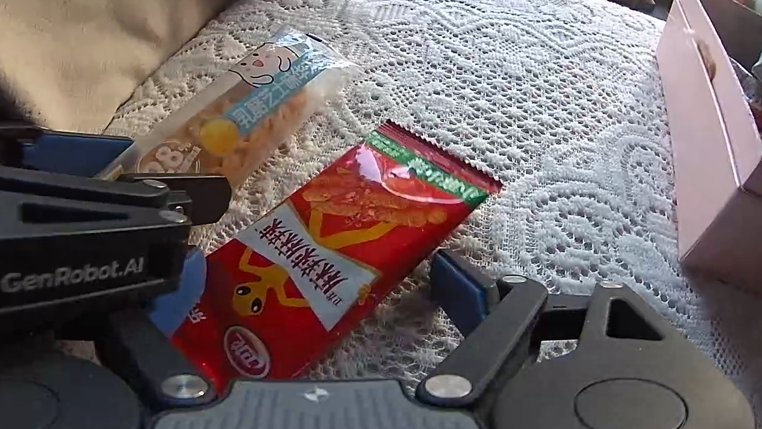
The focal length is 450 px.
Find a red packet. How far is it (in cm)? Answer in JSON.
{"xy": [288, 288], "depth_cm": 12.7}
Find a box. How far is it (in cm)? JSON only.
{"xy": [699, 81], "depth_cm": 17.3}
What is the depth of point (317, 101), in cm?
21.1
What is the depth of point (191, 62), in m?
0.260
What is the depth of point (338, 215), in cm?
14.1
